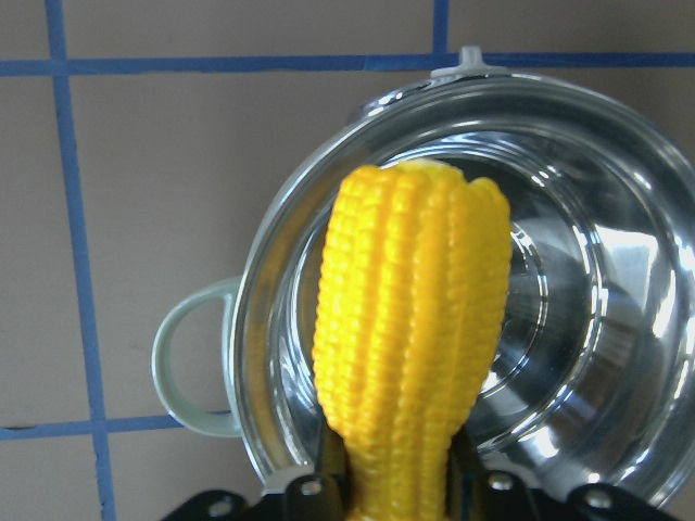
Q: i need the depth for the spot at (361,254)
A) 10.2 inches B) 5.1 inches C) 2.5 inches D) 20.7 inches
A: B)
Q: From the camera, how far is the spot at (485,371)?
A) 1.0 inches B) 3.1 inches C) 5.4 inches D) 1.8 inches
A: C)
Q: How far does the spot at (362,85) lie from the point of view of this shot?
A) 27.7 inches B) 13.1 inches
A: B)
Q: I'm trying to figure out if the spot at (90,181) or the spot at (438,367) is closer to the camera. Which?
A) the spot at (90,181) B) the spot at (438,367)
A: B)
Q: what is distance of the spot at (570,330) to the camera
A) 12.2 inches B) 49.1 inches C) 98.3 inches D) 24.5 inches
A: A)
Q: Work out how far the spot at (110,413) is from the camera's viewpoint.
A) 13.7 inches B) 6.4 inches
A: A)
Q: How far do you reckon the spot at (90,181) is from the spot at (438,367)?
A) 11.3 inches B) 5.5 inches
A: A)
